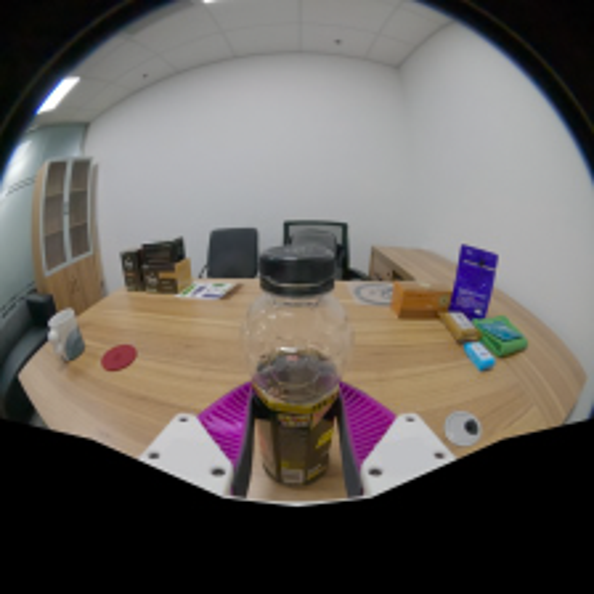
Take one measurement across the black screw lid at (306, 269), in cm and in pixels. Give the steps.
True span ≈ 3.1 cm
Opposite edges: (261, 269), (332, 269)
Span in pixels = 332 − 261 = 71 px
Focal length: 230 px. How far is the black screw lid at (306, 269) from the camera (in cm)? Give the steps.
Distance = focal length × true span ÷ span in pixels = 230 × 3.1 ÷ 71 = 10.0 cm
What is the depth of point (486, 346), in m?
0.380
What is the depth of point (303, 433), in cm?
11.8
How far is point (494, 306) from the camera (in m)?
0.594
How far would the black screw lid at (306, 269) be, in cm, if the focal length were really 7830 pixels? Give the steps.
Distance = focal length × true span ÷ span in pixels = 7830 × 3.1 ÷ 71 = 341.9 cm
